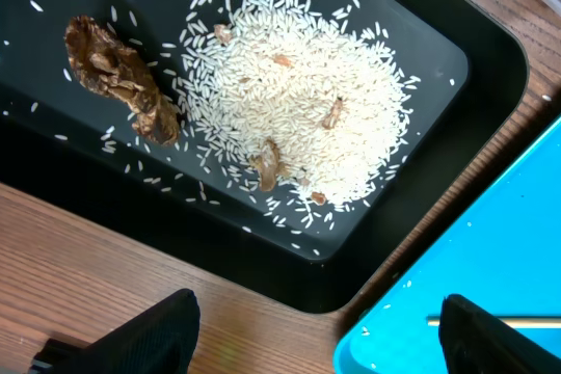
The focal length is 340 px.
Right now, the black tray at pixel [67, 172] is 18 centimeters from the gripper tips.
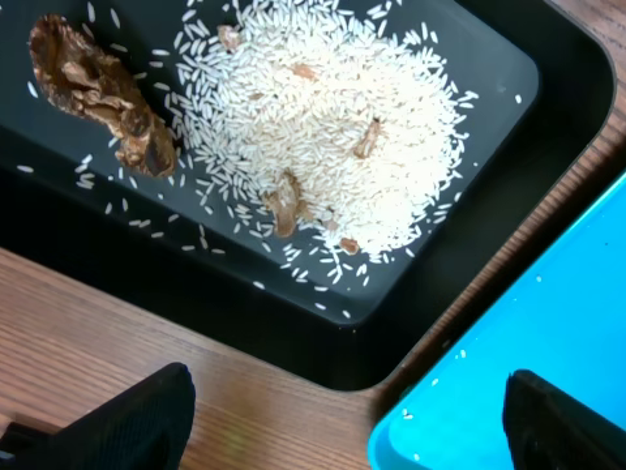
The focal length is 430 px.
Right now, the black tray at pixel [26, 210] is 18 centimeters from the gripper tips.
